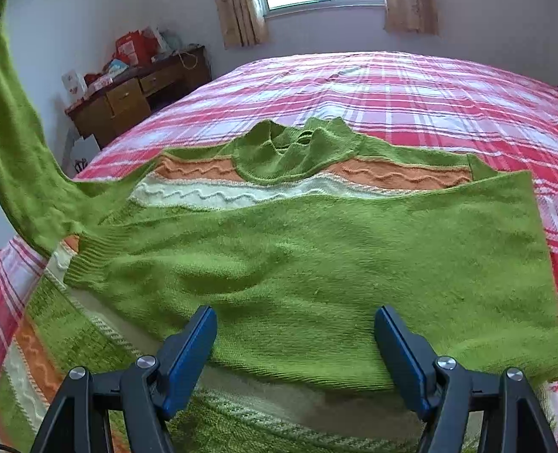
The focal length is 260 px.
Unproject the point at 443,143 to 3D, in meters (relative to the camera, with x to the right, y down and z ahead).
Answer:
(0.163, -0.086, 0.213)

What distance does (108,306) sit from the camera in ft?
0.466

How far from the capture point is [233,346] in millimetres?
108

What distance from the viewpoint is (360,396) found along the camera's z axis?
0.083 m

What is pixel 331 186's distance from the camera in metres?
0.183

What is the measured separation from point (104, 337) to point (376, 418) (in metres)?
0.155

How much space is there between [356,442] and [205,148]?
29.7cm

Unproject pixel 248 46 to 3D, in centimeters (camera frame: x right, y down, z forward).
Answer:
(-26.3, -144.8, 171.6)

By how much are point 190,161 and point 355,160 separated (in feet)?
0.595

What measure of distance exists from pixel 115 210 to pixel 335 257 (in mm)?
242

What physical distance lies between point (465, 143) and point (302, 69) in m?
0.576

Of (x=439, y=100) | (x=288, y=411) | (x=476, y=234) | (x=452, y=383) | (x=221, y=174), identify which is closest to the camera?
(x=452, y=383)

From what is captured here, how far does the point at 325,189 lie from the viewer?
0.182 meters

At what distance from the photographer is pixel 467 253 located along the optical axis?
11.3 centimetres

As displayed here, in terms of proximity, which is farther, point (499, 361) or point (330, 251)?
point (330, 251)

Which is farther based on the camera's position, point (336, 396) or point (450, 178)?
point (450, 178)

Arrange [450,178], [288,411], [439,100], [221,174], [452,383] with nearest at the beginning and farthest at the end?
1. [452,383]
2. [288,411]
3. [450,178]
4. [221,174]
5. [439,100]

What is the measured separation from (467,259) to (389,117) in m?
0.224

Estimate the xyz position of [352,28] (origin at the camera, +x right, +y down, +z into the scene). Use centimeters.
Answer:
(48.7, -141.5, 138.9)

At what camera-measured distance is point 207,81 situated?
194.3 cm

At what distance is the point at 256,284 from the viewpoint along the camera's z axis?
0.427 feet

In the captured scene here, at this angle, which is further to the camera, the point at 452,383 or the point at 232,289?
the point at 232,289

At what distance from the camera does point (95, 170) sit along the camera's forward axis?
387mm
